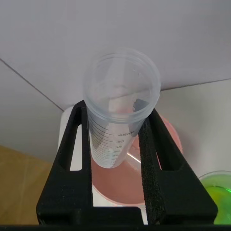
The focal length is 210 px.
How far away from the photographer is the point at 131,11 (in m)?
0.251

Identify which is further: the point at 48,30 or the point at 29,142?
the point at 29,142

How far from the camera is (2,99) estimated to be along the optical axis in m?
0.427

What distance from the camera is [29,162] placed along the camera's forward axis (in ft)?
4.393

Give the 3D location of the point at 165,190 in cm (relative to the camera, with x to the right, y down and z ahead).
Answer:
(1.7, 2.5, 7.2)

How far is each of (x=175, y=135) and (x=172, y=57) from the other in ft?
0.400

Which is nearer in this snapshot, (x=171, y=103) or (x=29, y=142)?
(x=171, y=103)

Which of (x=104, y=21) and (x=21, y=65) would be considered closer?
(x=104, y=21)

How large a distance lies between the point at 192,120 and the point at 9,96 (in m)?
0.365

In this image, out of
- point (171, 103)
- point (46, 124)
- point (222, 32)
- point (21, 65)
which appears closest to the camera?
point (222, 32)

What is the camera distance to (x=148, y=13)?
0.255 meters

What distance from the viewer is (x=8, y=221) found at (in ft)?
3.976

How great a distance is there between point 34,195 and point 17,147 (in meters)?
0.567

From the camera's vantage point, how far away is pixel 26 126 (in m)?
0.581

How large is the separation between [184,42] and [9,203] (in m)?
1.396

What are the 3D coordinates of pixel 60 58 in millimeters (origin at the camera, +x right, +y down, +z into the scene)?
(-87, -90, 320)

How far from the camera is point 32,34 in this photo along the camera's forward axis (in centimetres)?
27.1

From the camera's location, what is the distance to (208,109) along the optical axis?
0.386 meters

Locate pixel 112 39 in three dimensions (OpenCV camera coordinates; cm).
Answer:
(-0.5, -10.7, 29.1)

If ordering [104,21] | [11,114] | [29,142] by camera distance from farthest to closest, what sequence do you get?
[29,142] > [11,114] > [104,21]

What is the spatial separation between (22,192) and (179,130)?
121.6 centimetres

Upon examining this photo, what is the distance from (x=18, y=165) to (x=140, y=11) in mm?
1392

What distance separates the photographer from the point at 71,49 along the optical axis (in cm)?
30.4
